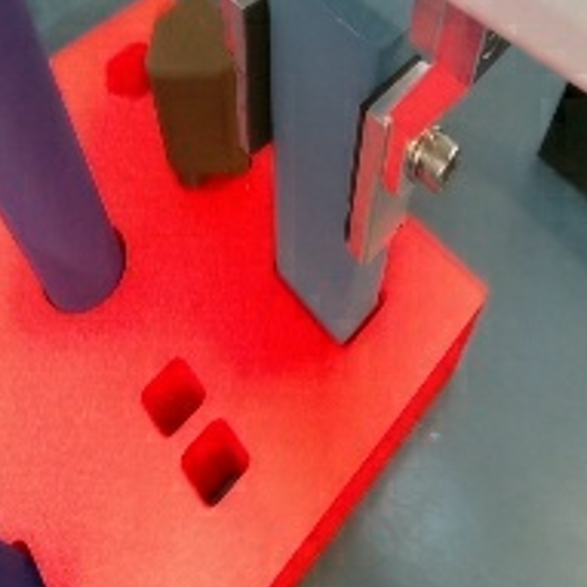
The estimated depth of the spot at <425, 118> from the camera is 10.6 centimetres.
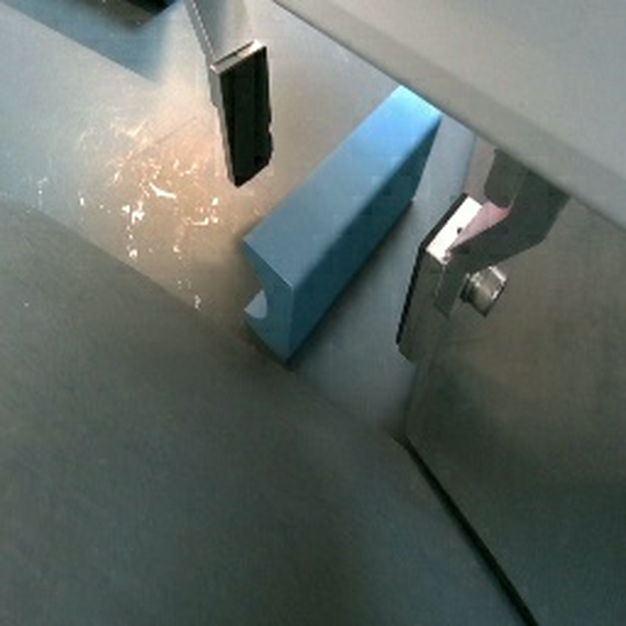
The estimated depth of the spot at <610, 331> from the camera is 10.4 centimetres.
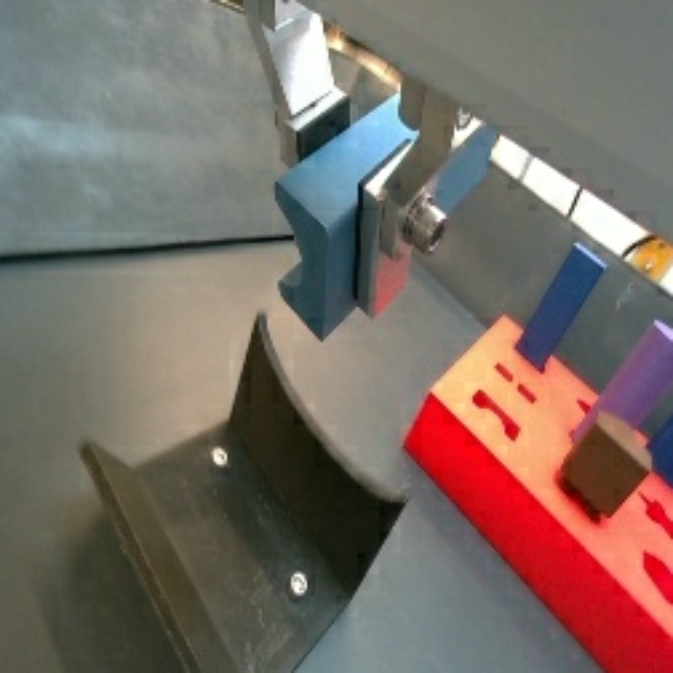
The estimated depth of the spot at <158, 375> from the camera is 29.5 centimetres.
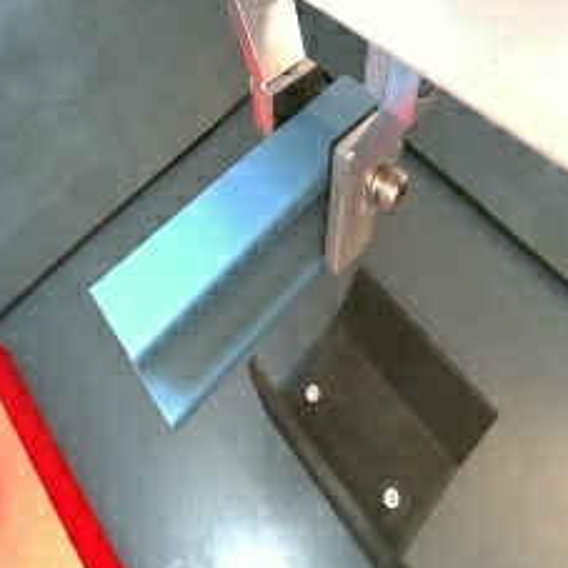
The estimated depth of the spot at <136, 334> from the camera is 10.5 centimetres.
